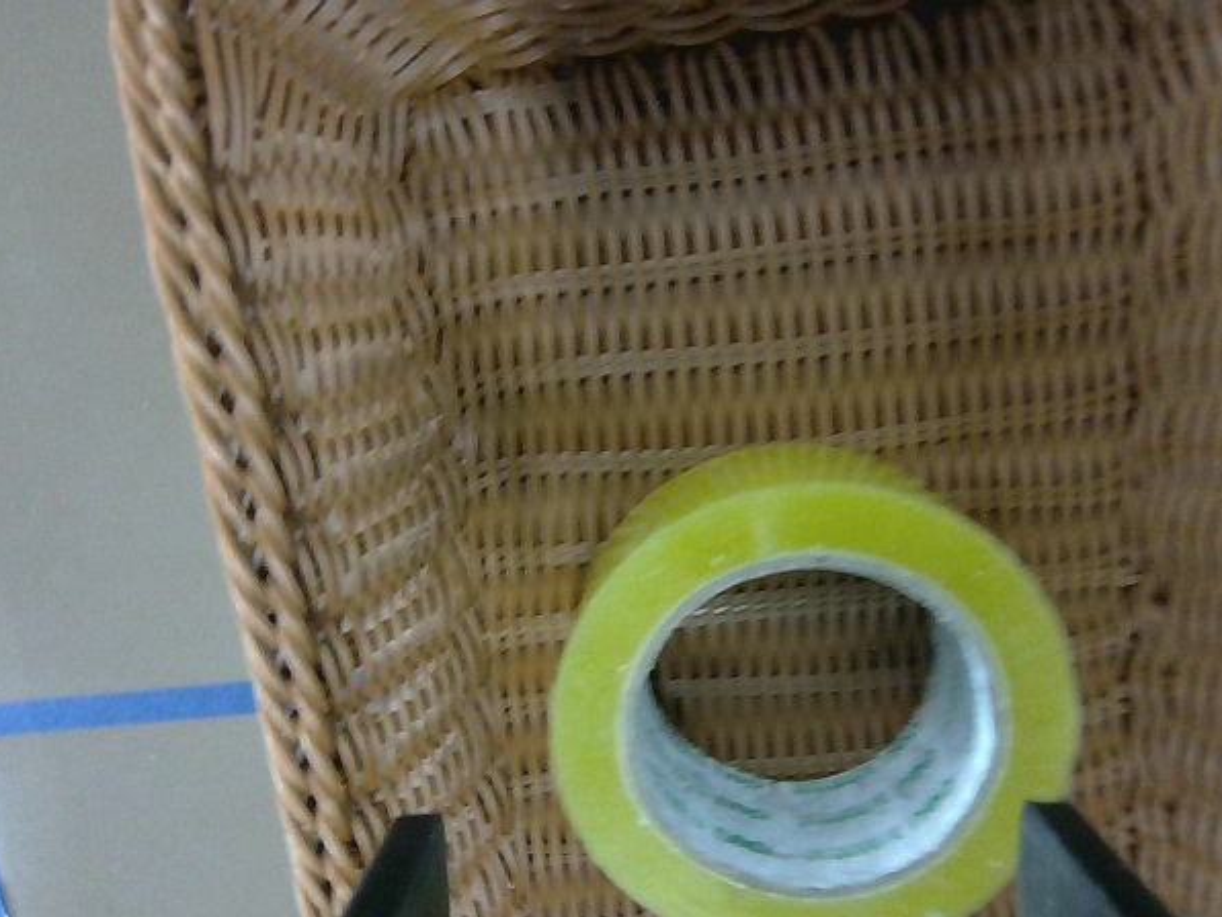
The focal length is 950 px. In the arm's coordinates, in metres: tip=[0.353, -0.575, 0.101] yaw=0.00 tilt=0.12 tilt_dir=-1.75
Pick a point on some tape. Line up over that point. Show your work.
Tape: at (853, 862)
Going straight down, the gripper lands at: (707, 646)
Error right in the picture: about 0.031 m
Error up in the picture: about -0.036 m
Picture right, in the arm's axes = (cos(yaw), sin(yaw)) = (cos(0.00), sin(0.00)) = (1.000, 0.000)
Picture up, in the arm's axes = (-sin(yaw), cos(yaw)) = (0.000, 1.000)
Move = error right * picture right + error up * picture up = 0.031 * (1.000, 0.000) + (-0.036) * (0.000, 1.000) = (0.031, -0.036) m
Target = tip + move = (0.353, -0.575) + (0.031, -0.036) = (0.384, -0.611) m
Length of the move = sqrt(0.031^2 + (-0.036)^2) = 0.048 m
Lined up before moving (within 0.02 m)? 0.048 >= 0.02, so no
